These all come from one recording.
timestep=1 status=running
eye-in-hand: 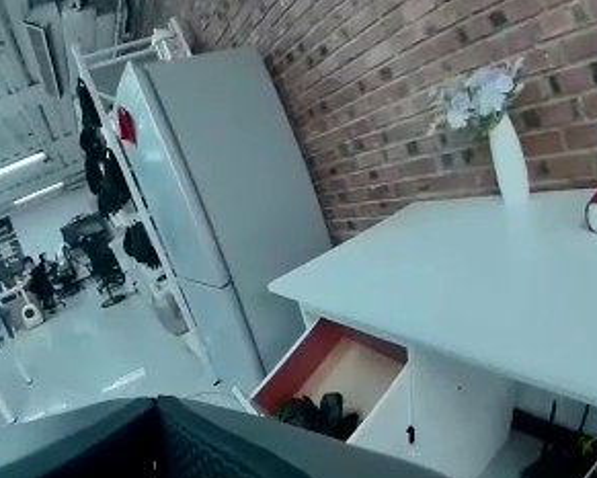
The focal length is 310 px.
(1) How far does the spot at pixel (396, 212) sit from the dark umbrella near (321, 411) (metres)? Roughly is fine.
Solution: 0.7 metres
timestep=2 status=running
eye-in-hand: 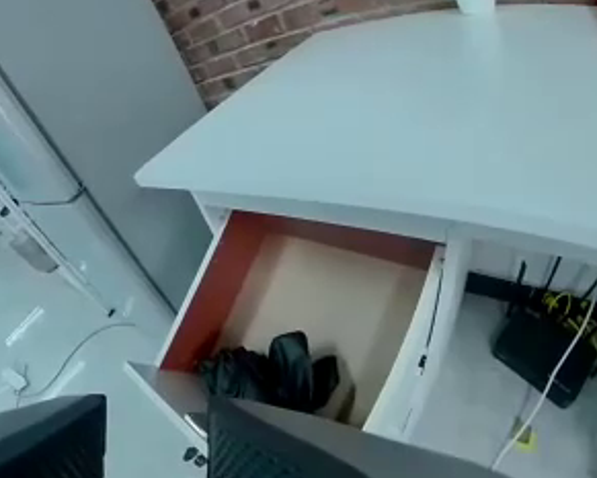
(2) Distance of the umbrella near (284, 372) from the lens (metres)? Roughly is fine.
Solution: 0.4 metres
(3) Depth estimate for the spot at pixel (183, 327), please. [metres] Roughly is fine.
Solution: 0.4 metres
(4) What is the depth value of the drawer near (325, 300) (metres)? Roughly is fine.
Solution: 0.5 metres
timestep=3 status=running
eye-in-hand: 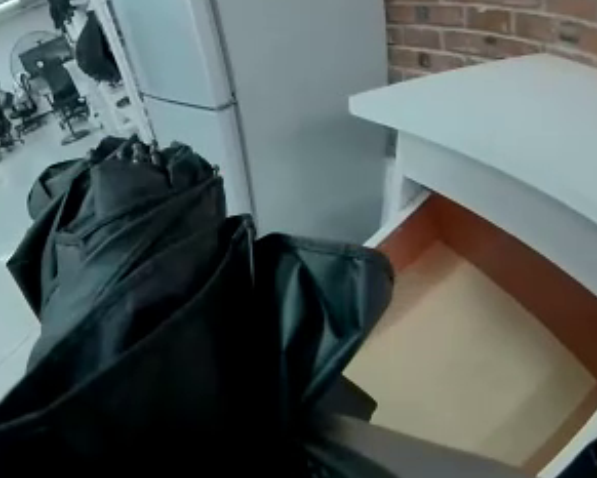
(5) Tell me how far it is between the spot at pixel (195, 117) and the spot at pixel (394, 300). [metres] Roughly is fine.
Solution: 0.5 metres
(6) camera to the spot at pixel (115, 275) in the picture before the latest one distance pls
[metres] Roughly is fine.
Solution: 0.8 metres
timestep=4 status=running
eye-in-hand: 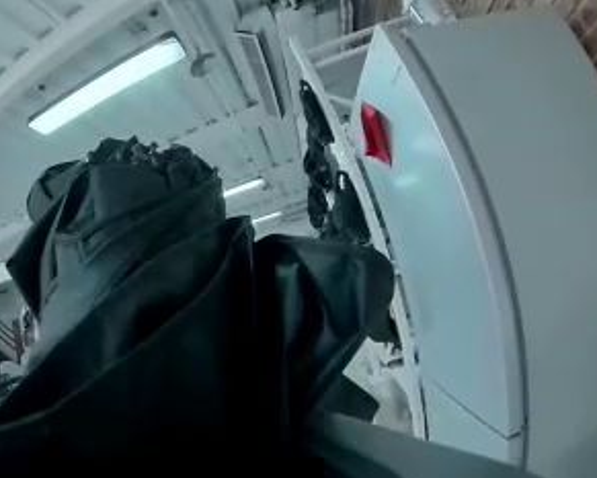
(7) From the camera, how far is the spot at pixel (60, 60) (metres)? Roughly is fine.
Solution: 1.3 metres
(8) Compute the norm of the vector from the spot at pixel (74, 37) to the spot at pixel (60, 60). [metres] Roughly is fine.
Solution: 0.2 metres
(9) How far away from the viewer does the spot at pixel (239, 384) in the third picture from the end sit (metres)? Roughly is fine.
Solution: 0.4 metres
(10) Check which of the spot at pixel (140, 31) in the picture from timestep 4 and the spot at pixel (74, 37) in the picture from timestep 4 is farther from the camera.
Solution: the spot at pixel (140, 31) in the picture from timestep 4
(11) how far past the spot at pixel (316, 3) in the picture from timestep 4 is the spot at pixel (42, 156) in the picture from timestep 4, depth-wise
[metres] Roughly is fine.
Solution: 0.6 metres
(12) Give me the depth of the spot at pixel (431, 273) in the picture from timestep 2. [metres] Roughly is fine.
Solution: 0.3 metres
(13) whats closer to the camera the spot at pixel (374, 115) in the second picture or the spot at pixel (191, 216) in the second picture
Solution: the spot at pixel (374, 115) in the second picture
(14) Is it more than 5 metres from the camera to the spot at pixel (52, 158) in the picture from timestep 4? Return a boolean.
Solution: false
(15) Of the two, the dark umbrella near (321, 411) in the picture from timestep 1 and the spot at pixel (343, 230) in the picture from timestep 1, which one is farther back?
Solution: the spot at pixel (343, 230) in the picture from timestep 1
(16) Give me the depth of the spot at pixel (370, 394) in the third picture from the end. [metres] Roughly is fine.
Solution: 0.4 metres
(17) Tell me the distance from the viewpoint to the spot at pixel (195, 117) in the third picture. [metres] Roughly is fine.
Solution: 0.6 metres
